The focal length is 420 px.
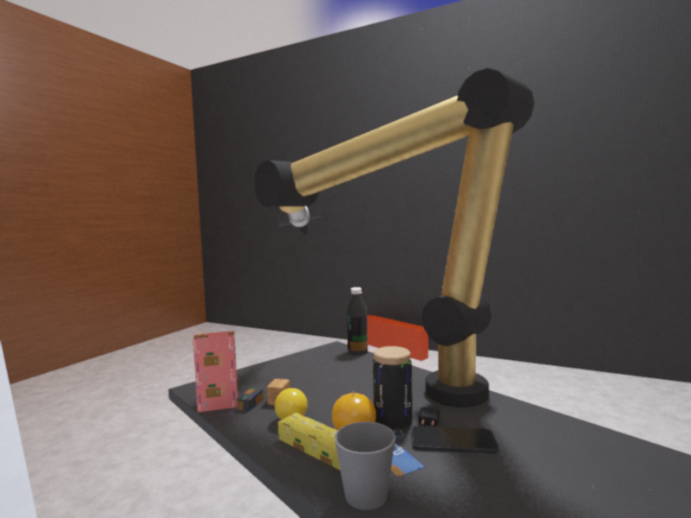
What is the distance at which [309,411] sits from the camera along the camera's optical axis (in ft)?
2.974

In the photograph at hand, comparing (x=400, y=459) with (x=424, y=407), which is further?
(x=424, y=407)

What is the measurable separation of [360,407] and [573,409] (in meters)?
1.947

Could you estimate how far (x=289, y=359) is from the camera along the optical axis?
123.8 centimetres

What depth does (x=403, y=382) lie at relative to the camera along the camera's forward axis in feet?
2.650

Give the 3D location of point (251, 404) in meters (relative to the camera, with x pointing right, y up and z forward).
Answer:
(-0.206, -0.320, 0.922)

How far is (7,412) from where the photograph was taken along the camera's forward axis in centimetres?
25.6

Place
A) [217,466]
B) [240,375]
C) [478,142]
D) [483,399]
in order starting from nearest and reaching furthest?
[478,142], [483,399], [240,375], [217,466]

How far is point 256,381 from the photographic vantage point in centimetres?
108.2

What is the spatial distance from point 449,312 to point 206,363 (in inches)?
21.18

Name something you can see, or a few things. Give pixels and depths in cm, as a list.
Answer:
- box (310, 438): 73.4 cm
- block (276, 388): 93.4 cm
- bottle (357, 325): 124.5 cm
- phone (454, 439): 76.2 cm

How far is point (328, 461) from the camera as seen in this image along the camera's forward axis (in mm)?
709

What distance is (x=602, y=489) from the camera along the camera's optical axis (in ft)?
2.061

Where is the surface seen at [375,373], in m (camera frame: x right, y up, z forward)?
(0.059, -0.225, 0.825)

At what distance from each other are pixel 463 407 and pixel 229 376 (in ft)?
1.690

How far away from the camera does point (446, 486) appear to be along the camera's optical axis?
0.646m

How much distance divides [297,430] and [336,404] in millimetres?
86

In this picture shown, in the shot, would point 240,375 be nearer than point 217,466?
Yes
